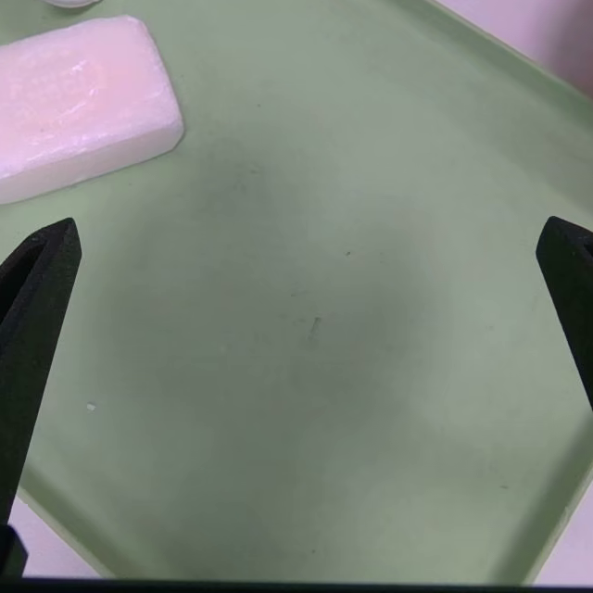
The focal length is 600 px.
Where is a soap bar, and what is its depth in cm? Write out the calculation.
Location: (62, 98)
Edge pixels: (40, 34), (84, 180)
Size in pixels = √((84 - 40)² + (180 - 34)²) = 152 px
Physical size ≈ 6.2 cm
Depth = focal length · physical size / size in pixels = 600 · 6.2 / 152 = 24.5 cm
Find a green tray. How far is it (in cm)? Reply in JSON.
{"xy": [318, 418], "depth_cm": 22.3}
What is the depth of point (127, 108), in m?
0.234
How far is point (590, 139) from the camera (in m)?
0.267
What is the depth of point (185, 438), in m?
0.220
